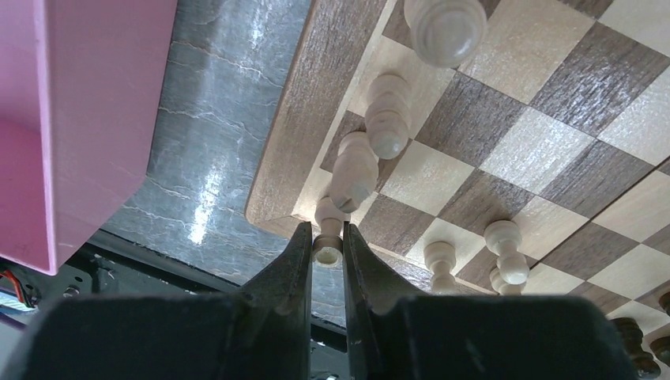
Which horizontal direction in the frame leads the checkered wooden board at (536, 150) to the pink tray at (84, 47)?
left
vertically in the picture, does the checkered wooden board at (536, 150) go down or up to reach the pink tray at (84, 47)?
up
